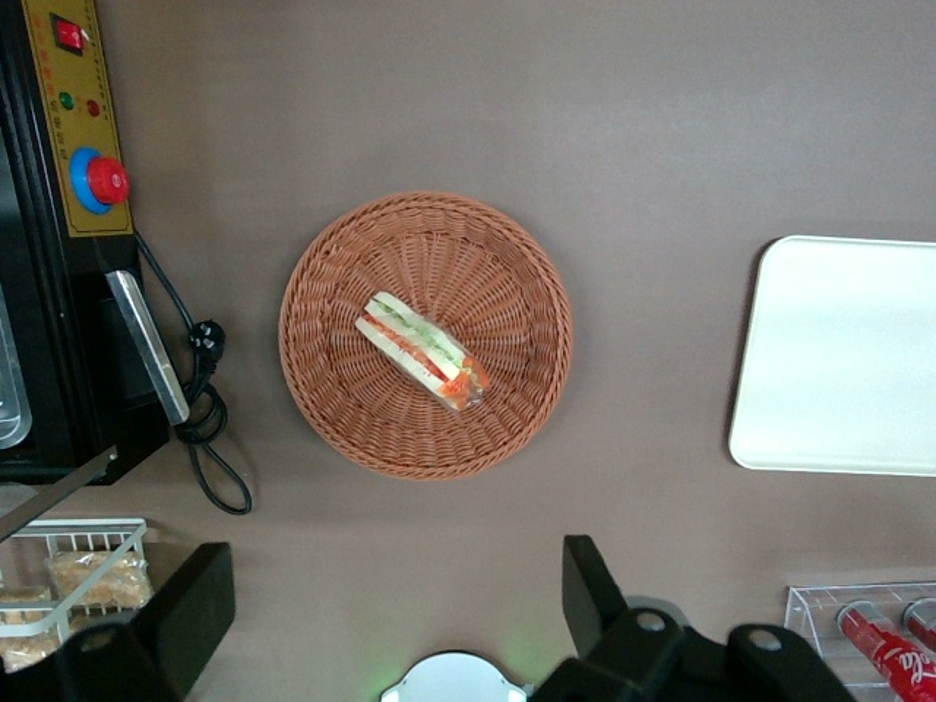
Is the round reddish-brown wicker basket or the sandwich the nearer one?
the sandwich
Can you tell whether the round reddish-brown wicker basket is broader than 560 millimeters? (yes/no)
no
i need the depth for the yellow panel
502 millimeters
